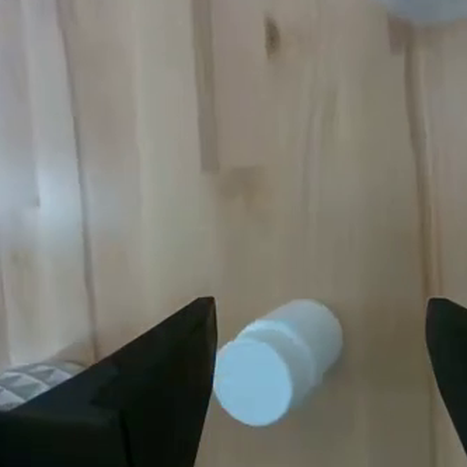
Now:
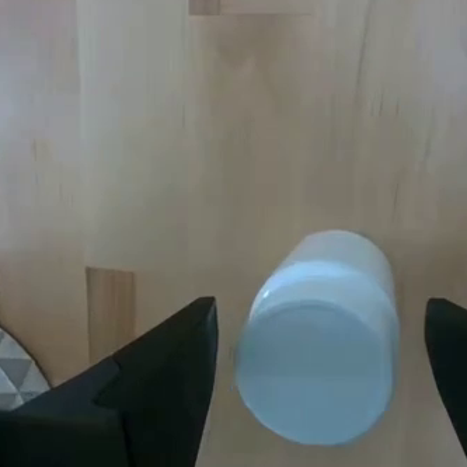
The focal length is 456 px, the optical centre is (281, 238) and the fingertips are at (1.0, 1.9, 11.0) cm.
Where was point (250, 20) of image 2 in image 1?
[237, 172]
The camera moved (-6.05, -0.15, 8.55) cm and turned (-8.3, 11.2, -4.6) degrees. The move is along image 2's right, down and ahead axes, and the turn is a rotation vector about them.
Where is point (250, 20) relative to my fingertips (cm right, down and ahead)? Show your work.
In image 1: (237, 172)
Lens distortion: small
Without the rotation = (237, 172) rotated by (8.3, -11.2, 4.6) degrees = (150, 91)
Parallax in x = 150 − 250 = -100 px
Pixels from centre = 150 − 281 = -131 px
Depth = (focal length × move right − pixels from centre × move ahead) / parallax = (456 × (-6.05) − (-131) × 8.55) / (-100) = (-2758.8 − (-1120.05)) / (-100) = -1638.75 / (-100) = 16.4 cm
Right of the camera = (x − centre x) × depth / focal length = (250 − 281) × 16.4 / 456 = -1.1 cm
Down from the camera = (y − centre y) × depth / focal length = (20 − 238) × 16.4 / 456 = -7.8 cm
Offset = (right, down, depth) − fingertips = (-1.1, -7.8, 16.4) − (1.0, 1.9, 11.0) = (-2.1, -9.7, 5.4) cm
If I closed now, would that point be between the fingertips? no
